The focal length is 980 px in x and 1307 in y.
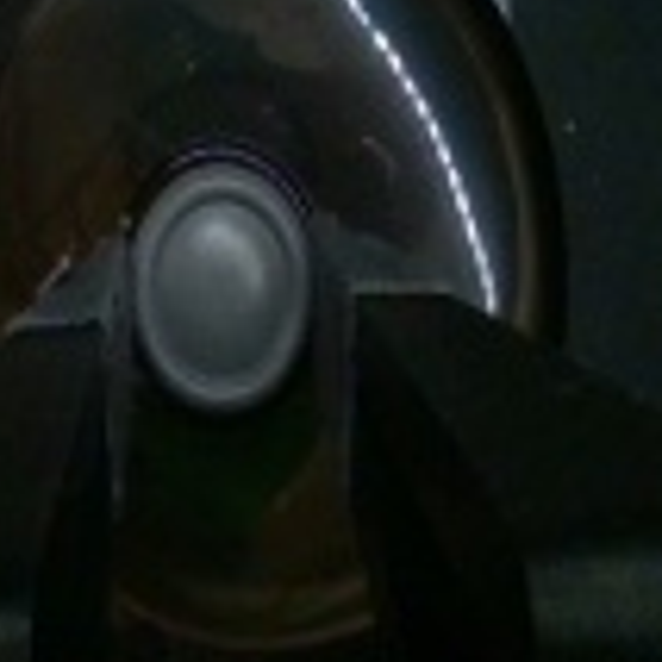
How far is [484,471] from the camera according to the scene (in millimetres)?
87

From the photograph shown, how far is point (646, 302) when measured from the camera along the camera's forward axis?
0.926 feet

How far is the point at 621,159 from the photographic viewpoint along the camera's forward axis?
0.278 m

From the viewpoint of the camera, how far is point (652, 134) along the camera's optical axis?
27.9 cm

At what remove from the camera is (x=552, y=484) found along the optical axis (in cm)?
8.5

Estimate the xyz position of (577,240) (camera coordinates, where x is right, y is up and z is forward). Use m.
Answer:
(0.065, 0.019, 0.276)

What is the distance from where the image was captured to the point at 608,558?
0.259ft

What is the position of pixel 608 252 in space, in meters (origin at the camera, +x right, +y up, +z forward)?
(0.073, 0.017, 0.279)

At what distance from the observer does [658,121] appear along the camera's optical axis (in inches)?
11.00

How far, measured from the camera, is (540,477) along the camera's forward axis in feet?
0.281

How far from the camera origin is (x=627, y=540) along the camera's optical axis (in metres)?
0.080
